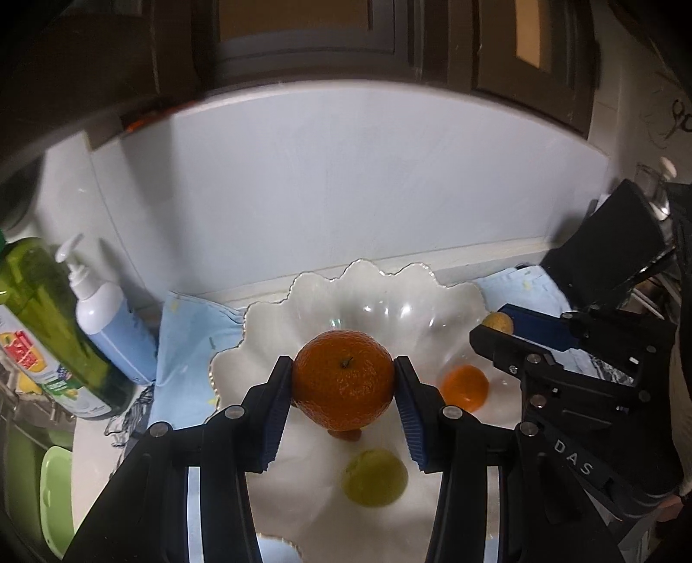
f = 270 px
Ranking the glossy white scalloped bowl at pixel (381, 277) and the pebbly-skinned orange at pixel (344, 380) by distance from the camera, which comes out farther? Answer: glossy white scalloped bowl
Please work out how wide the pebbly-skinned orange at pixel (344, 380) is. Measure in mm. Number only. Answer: 43
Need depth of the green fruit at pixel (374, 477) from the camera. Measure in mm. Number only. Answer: 146
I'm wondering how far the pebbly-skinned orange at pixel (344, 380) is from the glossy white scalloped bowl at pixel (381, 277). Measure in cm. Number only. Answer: 19.5
